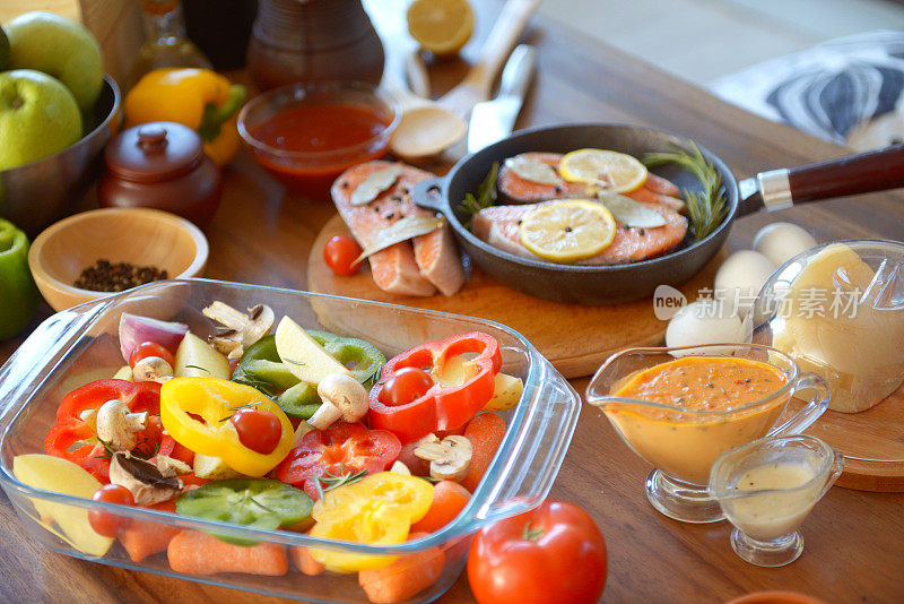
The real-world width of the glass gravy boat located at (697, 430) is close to 0.105 meters.
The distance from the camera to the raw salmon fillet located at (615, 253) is 0.993 meters.
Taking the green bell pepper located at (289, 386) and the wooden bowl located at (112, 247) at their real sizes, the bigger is the wooden bowl.
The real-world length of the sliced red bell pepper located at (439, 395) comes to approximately 0.092 meters.
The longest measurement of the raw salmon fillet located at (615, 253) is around 0.156 meters.
